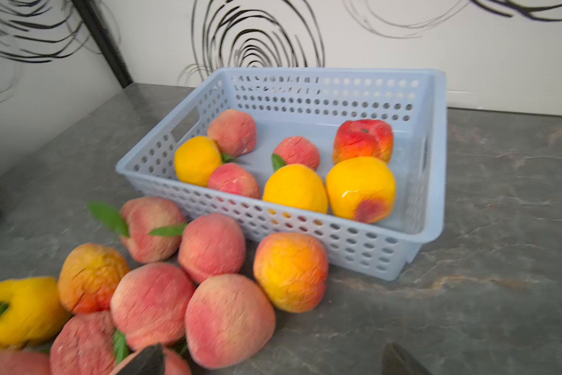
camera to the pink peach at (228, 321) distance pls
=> 18.2 cm
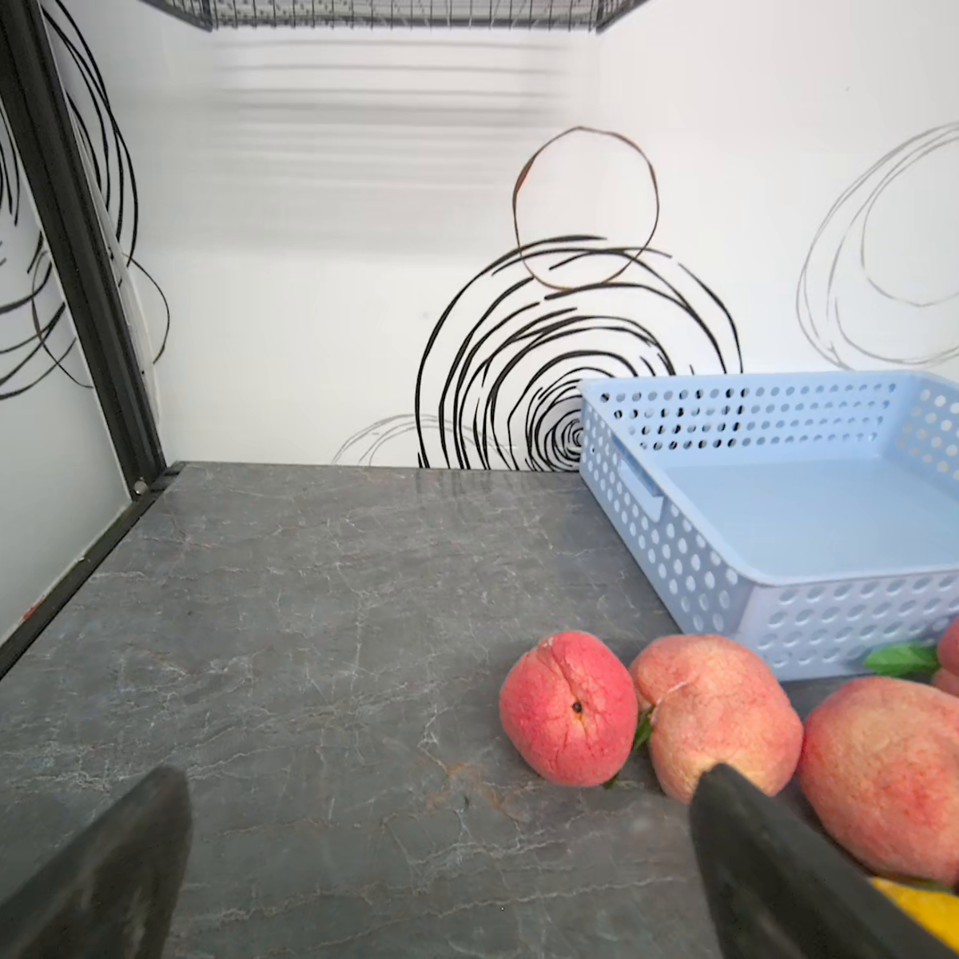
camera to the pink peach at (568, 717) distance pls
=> 23.5 cm
